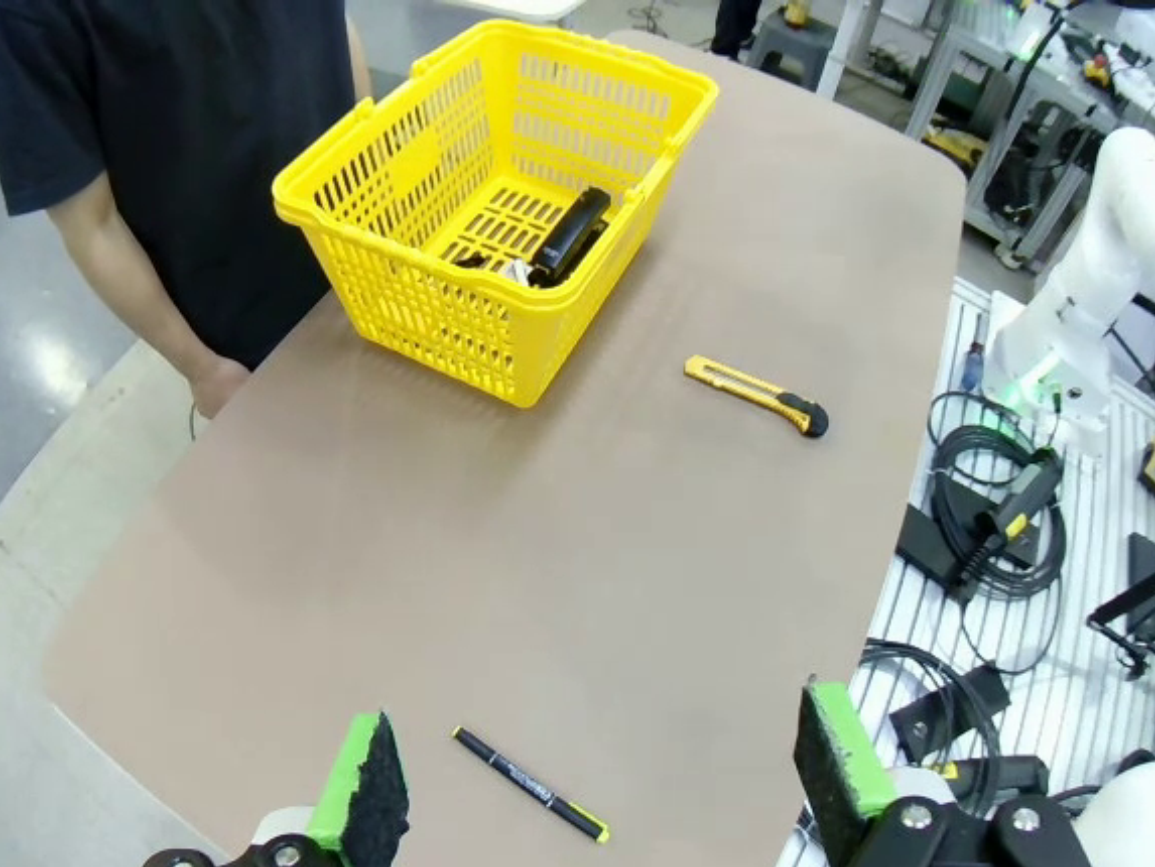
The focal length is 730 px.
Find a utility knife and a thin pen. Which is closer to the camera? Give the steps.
Utility knife: at (756, 396), depth ≈ 65.6 cm
Thin pen: at (529, 783), depth ≈ 48.8 cm
Compare the depths: 48.8 < 65.6
Closer: thin pen
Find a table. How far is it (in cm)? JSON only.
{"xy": [517, 547], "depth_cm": 58.1}
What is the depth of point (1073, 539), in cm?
78.1
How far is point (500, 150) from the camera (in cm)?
74.7
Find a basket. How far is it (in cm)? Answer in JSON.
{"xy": [484, 198], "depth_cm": 75.8}
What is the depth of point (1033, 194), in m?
1.984
